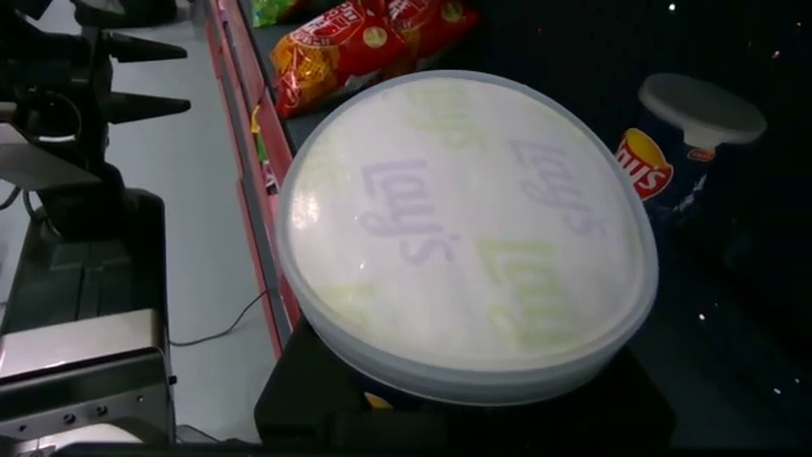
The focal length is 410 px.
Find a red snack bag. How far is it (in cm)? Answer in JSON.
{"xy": [331, 56], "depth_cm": 52.5}
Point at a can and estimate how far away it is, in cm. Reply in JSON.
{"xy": [698, 122], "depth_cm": 21.7}
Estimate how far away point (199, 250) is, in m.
1.414
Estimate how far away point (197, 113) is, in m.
1.899
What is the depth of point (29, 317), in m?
0.402
